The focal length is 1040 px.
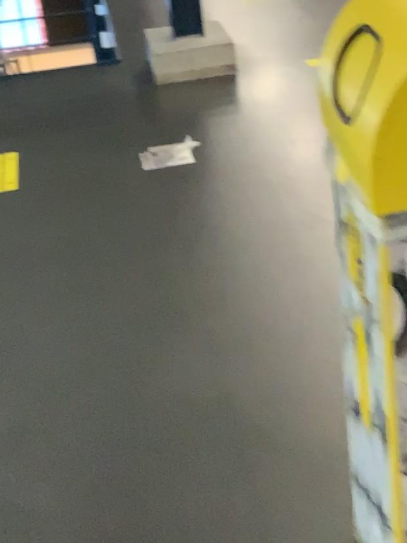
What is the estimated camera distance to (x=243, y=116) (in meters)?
4.21

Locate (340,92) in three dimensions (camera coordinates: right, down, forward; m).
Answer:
(0.19, -0.25, 1.44)

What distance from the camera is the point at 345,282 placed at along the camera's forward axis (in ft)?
5.31

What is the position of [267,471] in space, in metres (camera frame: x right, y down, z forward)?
(0.13, 0.41, 2.19)

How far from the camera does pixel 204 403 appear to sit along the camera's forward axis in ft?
8.03

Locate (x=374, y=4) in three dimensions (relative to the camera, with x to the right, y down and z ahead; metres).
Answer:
(0.25, -0.39, 1.50)

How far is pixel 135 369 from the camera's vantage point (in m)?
2.62

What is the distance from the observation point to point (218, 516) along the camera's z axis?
209 cm

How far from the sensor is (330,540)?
1.98 m

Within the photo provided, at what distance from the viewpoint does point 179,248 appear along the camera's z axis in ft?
10.5

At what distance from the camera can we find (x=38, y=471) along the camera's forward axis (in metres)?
2.29

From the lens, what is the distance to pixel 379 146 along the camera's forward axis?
4.56ft
